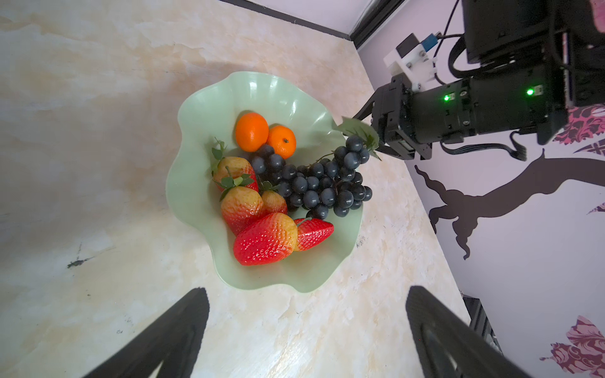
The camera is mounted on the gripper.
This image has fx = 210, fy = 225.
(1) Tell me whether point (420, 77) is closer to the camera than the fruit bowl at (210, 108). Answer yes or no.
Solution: no
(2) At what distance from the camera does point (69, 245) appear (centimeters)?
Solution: approximately 16.1 centimeters
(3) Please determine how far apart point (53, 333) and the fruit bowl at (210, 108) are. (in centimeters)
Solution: approximately 19.1 centimeters
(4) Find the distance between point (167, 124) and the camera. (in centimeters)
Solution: approximately 22.9 centimeters
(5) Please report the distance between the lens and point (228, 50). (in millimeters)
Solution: approximately 307 millimeters
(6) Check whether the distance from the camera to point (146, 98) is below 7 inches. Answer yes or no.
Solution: no
